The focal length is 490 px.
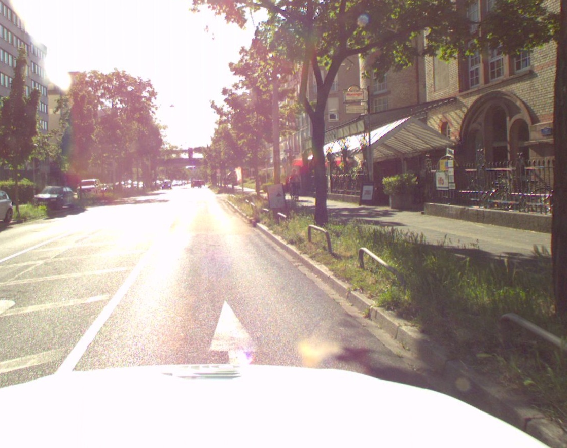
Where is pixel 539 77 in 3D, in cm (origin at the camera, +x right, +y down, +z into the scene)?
(790, -464, 1703)

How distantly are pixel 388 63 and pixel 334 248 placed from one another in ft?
20.7

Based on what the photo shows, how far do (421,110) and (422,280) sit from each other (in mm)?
20974

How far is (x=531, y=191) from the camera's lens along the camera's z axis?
47.5 ft

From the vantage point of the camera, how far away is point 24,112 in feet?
72.2

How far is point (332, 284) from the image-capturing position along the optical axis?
7579 mm

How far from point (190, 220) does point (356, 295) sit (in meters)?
14.0

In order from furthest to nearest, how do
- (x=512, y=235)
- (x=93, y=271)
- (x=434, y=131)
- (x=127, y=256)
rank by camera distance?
(x=434, y=131) → (x=512, y=235) → (x=127, y=256) → (x=93, y=271)

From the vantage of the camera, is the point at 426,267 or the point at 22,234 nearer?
the point at 426,267

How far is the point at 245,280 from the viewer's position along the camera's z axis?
7.76 metres

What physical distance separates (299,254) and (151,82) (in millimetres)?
46771

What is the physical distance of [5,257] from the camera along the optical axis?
9.63 metres

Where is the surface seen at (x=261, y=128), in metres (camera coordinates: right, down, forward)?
(-1.18, -4.45, 23.05)

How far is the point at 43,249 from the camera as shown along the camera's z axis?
10.7 meters

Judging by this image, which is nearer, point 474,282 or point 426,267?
point 474,282

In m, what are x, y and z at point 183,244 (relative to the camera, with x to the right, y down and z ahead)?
(-2.51, 0.51, 11.90)

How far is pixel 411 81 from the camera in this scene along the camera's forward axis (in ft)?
98.6

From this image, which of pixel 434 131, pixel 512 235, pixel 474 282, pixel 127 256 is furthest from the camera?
pixel 434 131

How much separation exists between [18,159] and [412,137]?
1874cm

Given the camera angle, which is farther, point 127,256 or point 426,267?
point 127,256

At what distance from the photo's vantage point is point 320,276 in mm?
8156

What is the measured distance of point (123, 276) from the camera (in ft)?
25.5

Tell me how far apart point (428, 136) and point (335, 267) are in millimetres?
16347
